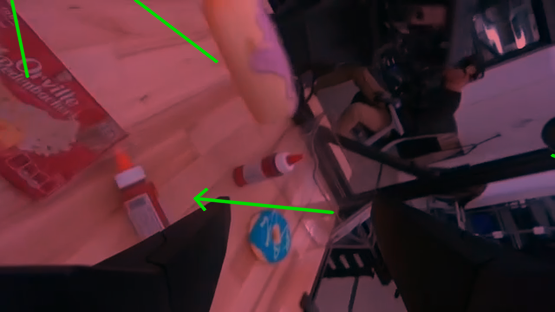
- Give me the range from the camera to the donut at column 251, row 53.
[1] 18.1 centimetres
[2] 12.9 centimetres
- [2] 12.9 centimetres
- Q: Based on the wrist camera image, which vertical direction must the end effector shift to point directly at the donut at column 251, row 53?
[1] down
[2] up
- [2] up
